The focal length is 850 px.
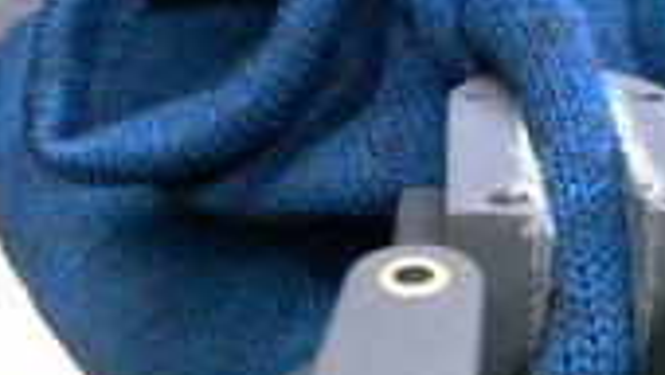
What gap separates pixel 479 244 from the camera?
8.2 centimetres

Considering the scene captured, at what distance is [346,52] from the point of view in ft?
0.422

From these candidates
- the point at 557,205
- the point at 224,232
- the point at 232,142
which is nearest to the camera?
the point at 557,205

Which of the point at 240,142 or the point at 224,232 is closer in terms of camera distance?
the point at 240,142

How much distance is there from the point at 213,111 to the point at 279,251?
0.091 feet

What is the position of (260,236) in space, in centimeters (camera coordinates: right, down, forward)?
(-1.1, 0.8, 14.2)

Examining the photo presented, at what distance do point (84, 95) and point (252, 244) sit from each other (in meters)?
0.036

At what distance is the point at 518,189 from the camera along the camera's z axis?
83 millimetres

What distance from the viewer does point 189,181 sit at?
0.132 m

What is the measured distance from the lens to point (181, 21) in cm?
15.7

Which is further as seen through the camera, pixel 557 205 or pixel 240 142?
pixel 240 142

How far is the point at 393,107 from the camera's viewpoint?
0.127 m

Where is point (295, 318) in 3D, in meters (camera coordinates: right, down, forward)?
(-0.005, 0.019, 0.133)

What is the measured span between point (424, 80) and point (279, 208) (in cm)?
2.8

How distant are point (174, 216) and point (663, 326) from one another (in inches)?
3.51

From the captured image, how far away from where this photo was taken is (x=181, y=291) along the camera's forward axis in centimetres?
14.3

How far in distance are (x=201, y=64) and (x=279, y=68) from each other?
37 mm

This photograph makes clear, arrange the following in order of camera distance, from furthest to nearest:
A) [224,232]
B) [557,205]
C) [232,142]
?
[224,232] > [232,142] > [557,205]

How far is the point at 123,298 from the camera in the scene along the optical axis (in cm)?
14.7

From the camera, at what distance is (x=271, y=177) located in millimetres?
130

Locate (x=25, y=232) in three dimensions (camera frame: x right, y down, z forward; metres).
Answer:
(-0.054, 0.007, 0.166)

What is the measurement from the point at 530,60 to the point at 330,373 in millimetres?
50
